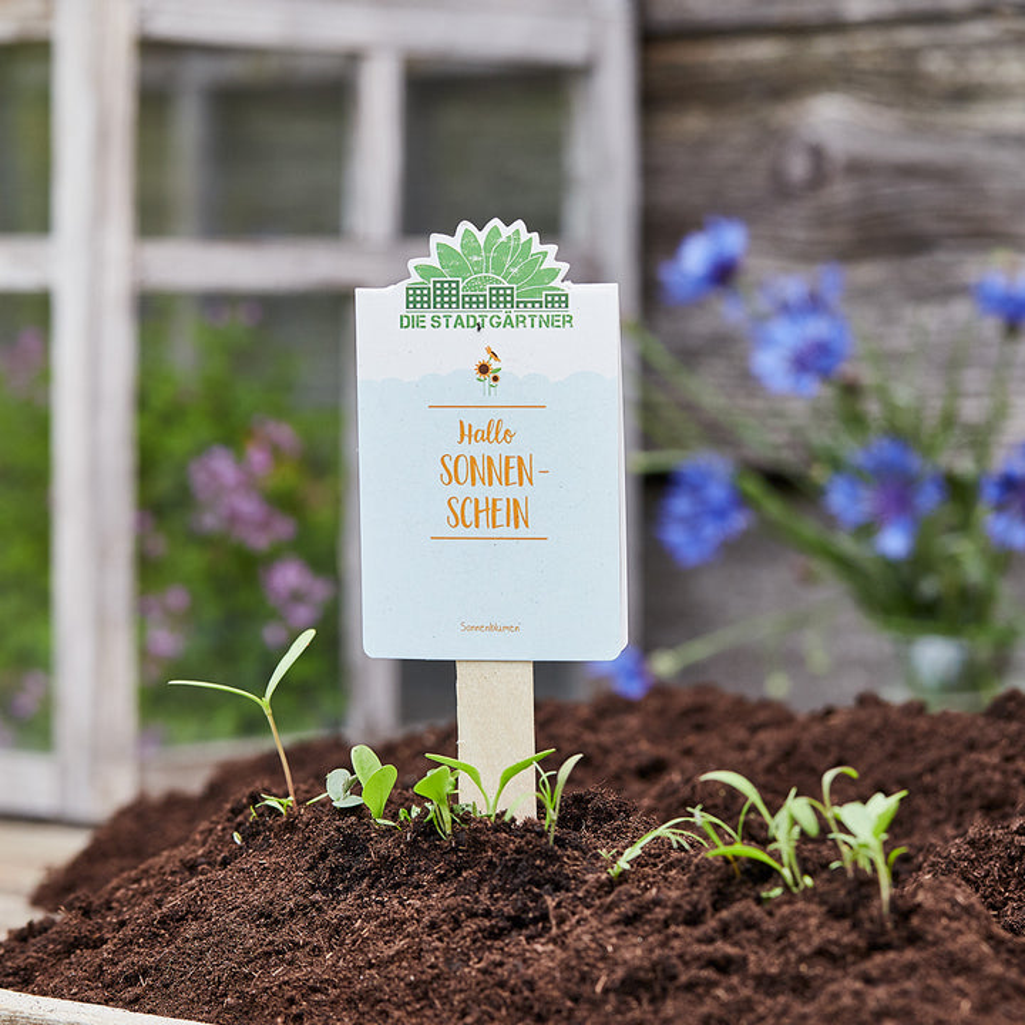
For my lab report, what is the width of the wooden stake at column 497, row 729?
Best guess: 1.9 cm.
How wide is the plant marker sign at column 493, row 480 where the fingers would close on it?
I'd put it at 6.5 cm.
